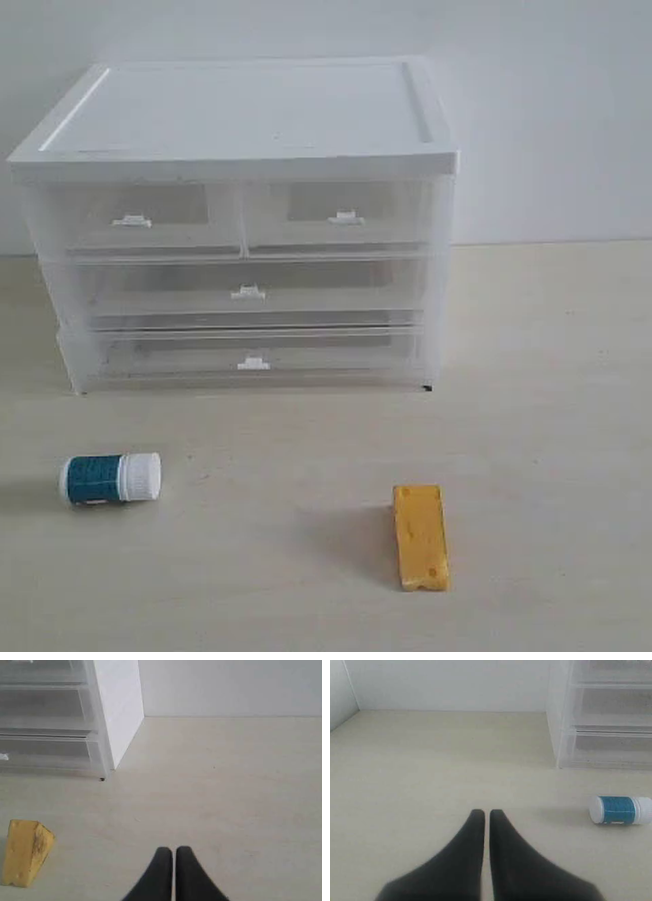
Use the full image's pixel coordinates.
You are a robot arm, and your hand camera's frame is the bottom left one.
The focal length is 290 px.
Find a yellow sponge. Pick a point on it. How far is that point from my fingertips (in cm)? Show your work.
Where the fingertips would meet: pixel (176, 866), depth ≈ 12.0 cm
Yellow sponge: pixel (26, 852), depth ≈ 31.9 cm
Ahead = object depth − fingertip depth = 31.9 − 12.0 = 19.9 cm
Right of the fingertips ≈ -16.3 cm
Down from the fingertips ≈ 3.7 cm
Total distance = √(ahead² + right² + down²) = √(19.9² + (-16.3)² + 3.7²) = 26.0 cm
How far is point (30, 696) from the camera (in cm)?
42.2
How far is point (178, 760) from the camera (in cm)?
51.3
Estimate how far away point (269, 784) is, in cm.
44.4
